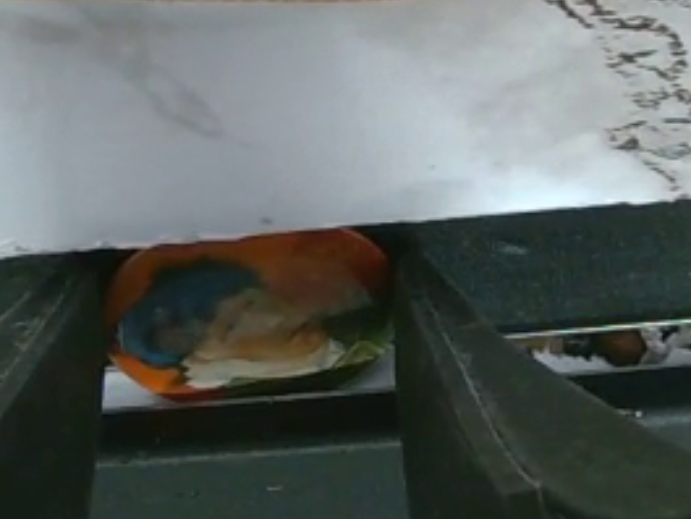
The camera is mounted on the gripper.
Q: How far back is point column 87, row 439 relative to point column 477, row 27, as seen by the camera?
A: 22 mm
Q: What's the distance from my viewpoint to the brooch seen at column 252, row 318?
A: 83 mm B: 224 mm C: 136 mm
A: C: 136 mm
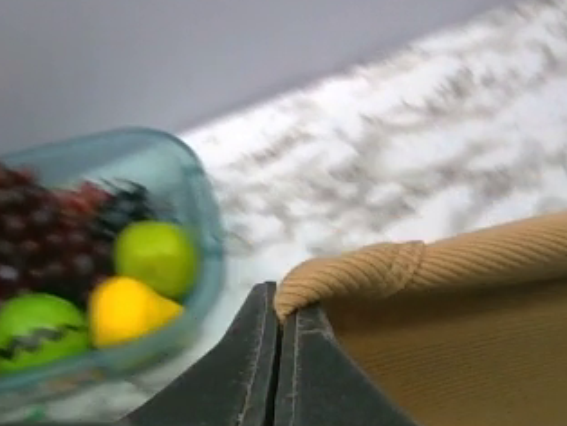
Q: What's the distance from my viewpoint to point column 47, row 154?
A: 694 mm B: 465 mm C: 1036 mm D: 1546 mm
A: A: 694 mm
